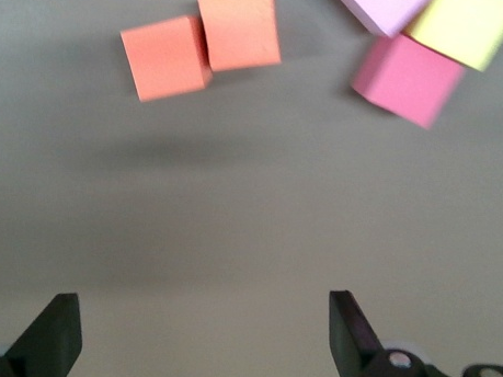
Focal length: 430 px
[request] Width of the pink block @ (402, 78) please. Say it as you would aloud.
[reply] Eight centimetres.
[request] Give the depth of the orange block @ (237, 15) relative to the camera. Say it as you would aloud.
[reply] Thirty-five centimetres.
